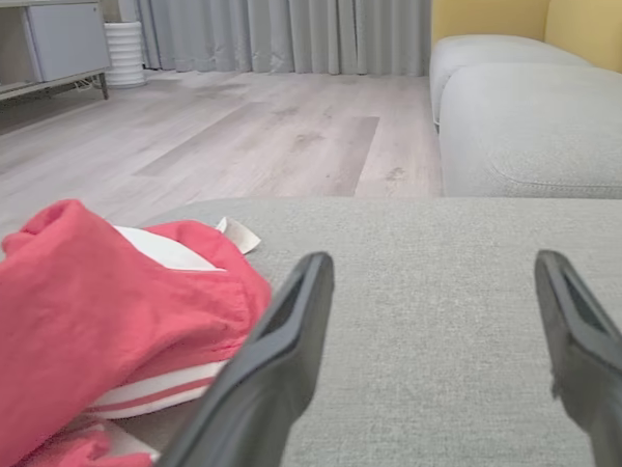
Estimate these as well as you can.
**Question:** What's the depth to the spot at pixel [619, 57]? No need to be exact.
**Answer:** Approx. 152 cm

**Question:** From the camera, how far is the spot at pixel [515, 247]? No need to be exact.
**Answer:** Approx. 35 cm

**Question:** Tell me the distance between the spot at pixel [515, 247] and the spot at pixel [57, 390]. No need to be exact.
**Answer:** Approx. 28 cm

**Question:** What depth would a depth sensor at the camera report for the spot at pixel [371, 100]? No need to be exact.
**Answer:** Approx. 286 cm

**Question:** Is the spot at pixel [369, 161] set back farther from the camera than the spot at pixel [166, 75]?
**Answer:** Nope

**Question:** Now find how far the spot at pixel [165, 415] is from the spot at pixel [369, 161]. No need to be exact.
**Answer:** Approx. 163 cm

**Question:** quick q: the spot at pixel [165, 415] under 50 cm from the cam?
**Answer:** Yep

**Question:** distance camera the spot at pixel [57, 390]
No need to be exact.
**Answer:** Approx. 21 cm

